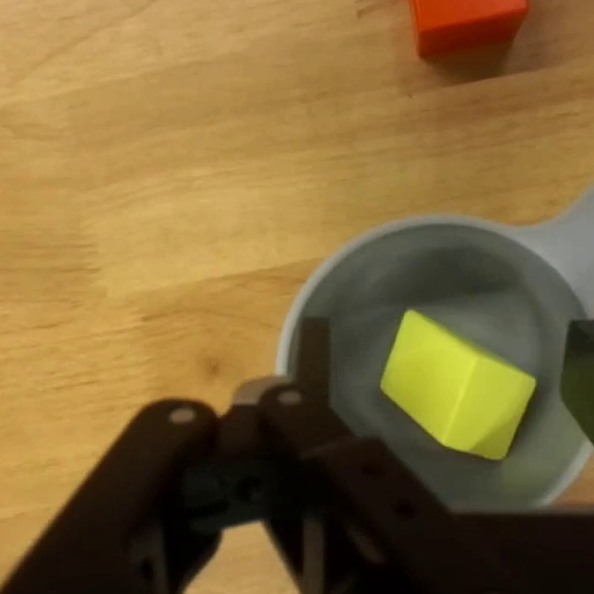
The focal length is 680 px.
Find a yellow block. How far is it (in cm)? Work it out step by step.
Location: (457, 390)
Opposite edges: (389, 356), (517, 428)
Span in the image = √((517 - 389)² + (428 - 356)²) = 147 px
Physical span ≈ 4.0 cm
Distance from the camera = focal length · physical span / span in the image = 680 · 4.0 / 147 = 18.5 cm
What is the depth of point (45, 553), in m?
0.09
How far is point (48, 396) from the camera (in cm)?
25.7
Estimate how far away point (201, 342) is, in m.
0.25
